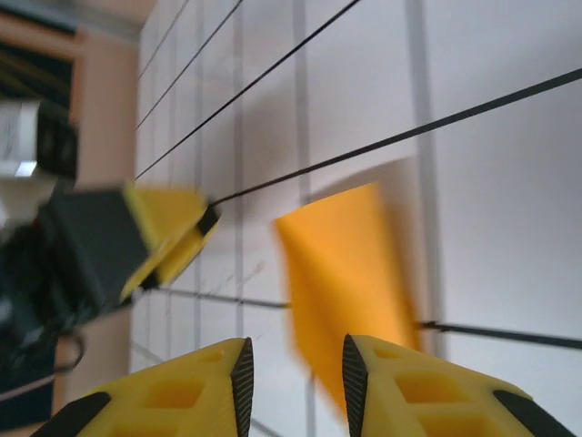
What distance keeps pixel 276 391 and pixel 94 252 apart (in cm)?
18.1

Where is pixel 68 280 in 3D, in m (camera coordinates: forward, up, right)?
(0.175, -0.029, -0.109)

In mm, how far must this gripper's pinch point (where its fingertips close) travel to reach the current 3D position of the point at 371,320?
108

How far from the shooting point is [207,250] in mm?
395

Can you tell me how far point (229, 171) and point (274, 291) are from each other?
0.140 metres

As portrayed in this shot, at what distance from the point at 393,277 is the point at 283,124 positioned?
163 mm

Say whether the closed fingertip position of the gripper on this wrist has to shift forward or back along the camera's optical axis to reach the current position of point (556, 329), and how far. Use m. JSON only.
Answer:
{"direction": "forward", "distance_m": 0.043}

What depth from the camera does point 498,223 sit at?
155 millimetres

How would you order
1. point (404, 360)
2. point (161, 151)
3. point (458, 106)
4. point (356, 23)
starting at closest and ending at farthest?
point (404, 360) → point (458, 106) → point (356, 23) → point (161, 151)

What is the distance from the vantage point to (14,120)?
0.197 metres

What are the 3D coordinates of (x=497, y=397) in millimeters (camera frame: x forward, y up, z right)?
(61, -30, 35)

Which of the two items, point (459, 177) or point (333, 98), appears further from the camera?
point (333, 98)

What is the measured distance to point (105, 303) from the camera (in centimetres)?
16.7

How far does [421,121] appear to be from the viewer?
0.188 meters

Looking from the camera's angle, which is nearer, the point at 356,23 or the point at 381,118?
the point at 381,118

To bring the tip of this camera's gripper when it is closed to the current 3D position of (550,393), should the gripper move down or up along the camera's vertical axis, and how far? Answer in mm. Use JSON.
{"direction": "down", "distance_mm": 31}

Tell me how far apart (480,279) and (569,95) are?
0.264 ft

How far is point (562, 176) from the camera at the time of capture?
0.449ft

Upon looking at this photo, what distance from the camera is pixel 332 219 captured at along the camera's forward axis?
0.206 metres

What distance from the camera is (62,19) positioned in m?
0.665

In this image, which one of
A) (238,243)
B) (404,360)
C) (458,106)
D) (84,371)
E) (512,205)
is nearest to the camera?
(404,360)

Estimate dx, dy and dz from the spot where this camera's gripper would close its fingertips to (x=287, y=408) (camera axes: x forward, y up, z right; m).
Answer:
(0.173, -0.104, -0.004)

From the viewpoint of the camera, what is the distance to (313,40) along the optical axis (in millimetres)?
265

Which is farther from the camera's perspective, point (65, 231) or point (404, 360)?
point (65, 231)

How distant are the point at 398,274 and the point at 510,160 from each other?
0.078 metres

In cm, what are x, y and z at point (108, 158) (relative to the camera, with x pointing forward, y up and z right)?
(69.4, 12.3, -35.4)

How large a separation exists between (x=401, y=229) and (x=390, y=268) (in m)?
0.024
